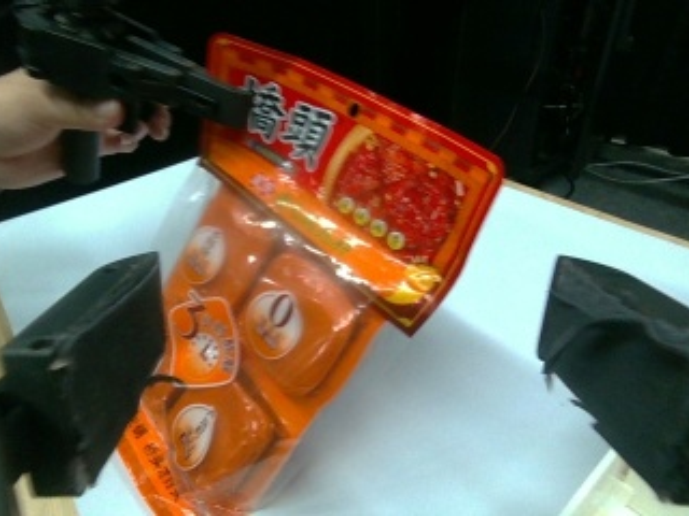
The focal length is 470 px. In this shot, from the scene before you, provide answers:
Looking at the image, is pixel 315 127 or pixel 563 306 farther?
pixel 315 127

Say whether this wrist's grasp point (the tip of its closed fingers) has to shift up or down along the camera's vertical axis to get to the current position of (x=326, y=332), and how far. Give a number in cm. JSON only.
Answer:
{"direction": "down", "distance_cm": 3.0}

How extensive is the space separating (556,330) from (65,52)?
10.59 inches

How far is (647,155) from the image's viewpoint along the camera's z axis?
202.4cm

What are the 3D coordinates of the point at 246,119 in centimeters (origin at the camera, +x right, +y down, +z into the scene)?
(-5.8, -8.2, 27.2)

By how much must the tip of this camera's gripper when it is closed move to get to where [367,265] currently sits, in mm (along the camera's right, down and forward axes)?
(11, -3, 113)

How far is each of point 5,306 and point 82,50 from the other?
11.01 inches

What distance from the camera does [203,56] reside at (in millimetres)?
1263

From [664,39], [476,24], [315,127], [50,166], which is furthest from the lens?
[664,39]

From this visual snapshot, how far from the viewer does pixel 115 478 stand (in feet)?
0.88

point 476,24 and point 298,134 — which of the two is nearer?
point 298,134

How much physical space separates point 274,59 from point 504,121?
149.3 centimetres

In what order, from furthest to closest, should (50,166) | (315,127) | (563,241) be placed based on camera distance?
(563,241), (50,166), (315,127)

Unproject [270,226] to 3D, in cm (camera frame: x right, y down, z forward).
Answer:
(-4.1, -1.7, 25.4)

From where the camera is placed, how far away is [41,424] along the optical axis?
6.2 cm

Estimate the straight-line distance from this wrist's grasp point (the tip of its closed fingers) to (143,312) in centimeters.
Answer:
4.8

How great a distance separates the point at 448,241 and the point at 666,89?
7.124 feet

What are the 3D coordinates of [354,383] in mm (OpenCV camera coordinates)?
(6, 86, 323)

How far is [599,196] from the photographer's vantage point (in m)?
1.79

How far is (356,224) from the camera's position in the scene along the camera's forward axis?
0.783 feet

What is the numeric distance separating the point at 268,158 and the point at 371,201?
74 millimetres

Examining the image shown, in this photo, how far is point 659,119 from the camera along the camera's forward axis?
1.98m

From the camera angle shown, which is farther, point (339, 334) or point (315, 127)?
point (315, 127)

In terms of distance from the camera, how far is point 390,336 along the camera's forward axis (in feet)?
1.18

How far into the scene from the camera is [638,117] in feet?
6.64

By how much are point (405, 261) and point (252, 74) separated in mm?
139

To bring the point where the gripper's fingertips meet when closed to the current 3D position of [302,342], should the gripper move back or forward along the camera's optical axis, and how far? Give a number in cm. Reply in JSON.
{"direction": "forward", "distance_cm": 12.0}
